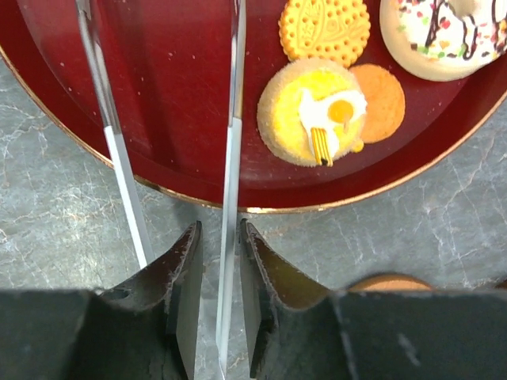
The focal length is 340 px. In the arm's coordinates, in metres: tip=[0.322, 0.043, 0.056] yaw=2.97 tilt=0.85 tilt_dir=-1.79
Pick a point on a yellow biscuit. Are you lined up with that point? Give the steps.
Yellow biscuit: pixel (325, 25)
Where the gripper would land if lowered vertically: (220, 225)
Error right in the picture ≈ 0.056 m
Error up in the picture ≈ 0.102 m
Picture right, in the arm's axes = (cos(yaw), sin(yaw)) = (cos(2.97), sin(2.97)) = (-0.985, 0.171)
Picture up, in the arm's axes = (-sin(yaw), cos(yaw)) = (-0.171, -0.985)
Move = error right × picture right + error up × picture up = 0.056 × (-0.985, 0.171) + 0.102 × (-0.171, -0.985) = (-0.073, -0.091) m
New position = tip + move = (0.322, 0.043) + (-0.073, -0.091) = (0.249, -0.048) m
Length of the move = √((-0.073)² + (-0.091)²) = 0.117 m
Lined up (within 0.02 m)? 0.117 ≥ 0.02, so no
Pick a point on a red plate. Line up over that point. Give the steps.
Red plate: pixel (166, 43)
Where the gripper would land if lowered vertically: (220, 225)
Error right in the picture ≈ -0.028 m
Error up in the picture ≈ 0.097 m
Picture right, in the arm's axes = (cos(yaw), sin(yaw)) = (cos(2.97), sin(2.97)) = (-0.985, 0.171)
Picture up, in the arm's axes = (-sin(yaw), cos(yaw)) = (-0.171, -0.985)
Move = error right × picture right + error up × picture up = -0.028 × (-0.985, 0.171) + 0.097 × (-0.171, -0.985) = (0.011, -0.100) m
New position = tip + move = (0.322, 0.043) + (0.011, -0.100) = (0.333, -0.057) m
Length of the move = √(0.011² + (-0.100)²) = 0.101 m
Lined up before the move (within 0.02 m)? 0.101 ≥ 0.02, so no
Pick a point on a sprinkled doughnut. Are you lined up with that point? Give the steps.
Sprinkled doughnut: pixel (447, 37)
Where the gripper would land if lowered vertically: (220, 225)
Error right in the picture ≈ 0.109 m
Error up in the picture ≈ 0.091 m
Picture right, in the arm's axes = (cos(yaw), sin(yaw)) = (cos(2.97), sin(2.97)) = (-0.985, 0.171)
Picture up, in the arm's axes = (-sin(yaw), cos(yaw)) = (-0.171, -0.985)
Move = error right × picture right + error up × picture up = 0.109 × (-0.985, 0.171) + 0.091 × (-0.171, -0.985) = (-0.123, -0.071) m
New position = tip + move = (0.322, 0.043) + (-0.123, -0.071) = (0.199, -0.028) m
Length of the move = √((-0.123)² + (-0.071)²) = 0.142 m
Lined up (within 0.02 m)? 0.142 ≥ 0.02, so no
